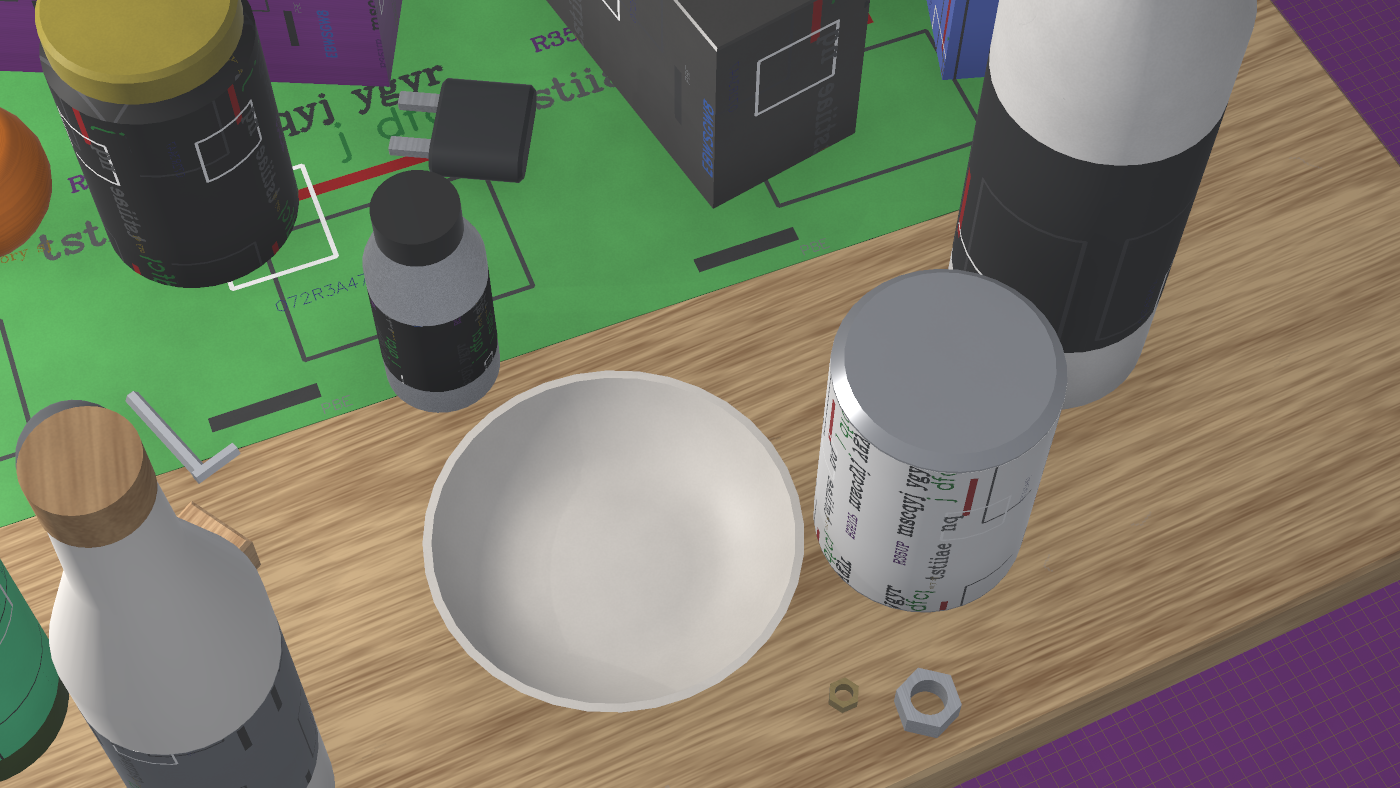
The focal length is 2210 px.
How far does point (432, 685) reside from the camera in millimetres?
749

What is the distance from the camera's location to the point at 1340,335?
0.823 metres

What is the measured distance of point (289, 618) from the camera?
76.2cm

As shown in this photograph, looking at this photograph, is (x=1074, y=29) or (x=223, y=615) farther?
(x=1074, y=29)

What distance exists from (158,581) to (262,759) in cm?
10.1

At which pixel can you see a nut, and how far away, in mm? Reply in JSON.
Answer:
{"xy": [843, 686], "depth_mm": 747}

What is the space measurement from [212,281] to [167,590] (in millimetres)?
271

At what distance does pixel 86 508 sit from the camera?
1.717 ft

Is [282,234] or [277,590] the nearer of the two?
[277,590]

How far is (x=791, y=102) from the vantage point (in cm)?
82.1

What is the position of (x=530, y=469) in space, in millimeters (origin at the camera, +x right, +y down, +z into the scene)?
(-60, 27, 781)

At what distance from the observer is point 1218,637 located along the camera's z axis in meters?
0.762

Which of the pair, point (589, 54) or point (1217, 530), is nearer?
point (1217, 530)

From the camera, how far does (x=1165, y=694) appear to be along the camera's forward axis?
172.9 cm

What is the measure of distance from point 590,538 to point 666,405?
0.054 m

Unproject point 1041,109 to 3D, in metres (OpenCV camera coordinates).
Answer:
(0.103, -0.086, 0.669)

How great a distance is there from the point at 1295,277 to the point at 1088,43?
0.764 feet

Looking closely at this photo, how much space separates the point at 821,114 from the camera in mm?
841
